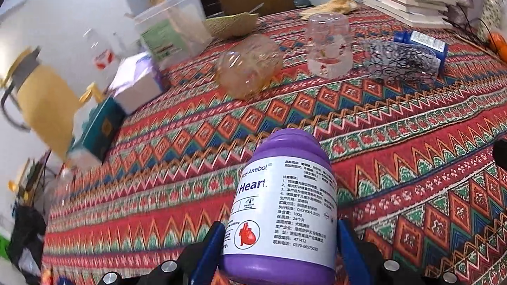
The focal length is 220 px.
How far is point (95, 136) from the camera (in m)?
0.289
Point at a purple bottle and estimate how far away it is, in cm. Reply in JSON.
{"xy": [285, 214], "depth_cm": 9.5}
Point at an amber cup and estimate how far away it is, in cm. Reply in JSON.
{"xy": [252, 66], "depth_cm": 26.2}
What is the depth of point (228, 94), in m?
0.301
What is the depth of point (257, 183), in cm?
10.6
